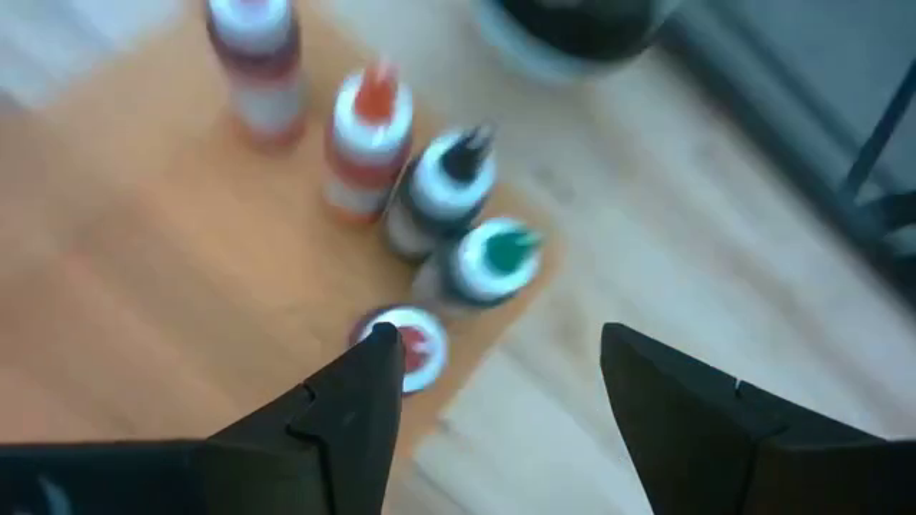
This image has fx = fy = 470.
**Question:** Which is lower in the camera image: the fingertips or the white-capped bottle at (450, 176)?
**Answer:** the fingertips

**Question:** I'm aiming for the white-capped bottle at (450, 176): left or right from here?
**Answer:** left

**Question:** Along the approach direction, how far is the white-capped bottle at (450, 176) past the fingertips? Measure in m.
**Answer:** 0.069 m

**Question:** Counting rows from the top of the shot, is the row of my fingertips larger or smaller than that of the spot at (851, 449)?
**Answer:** smaller

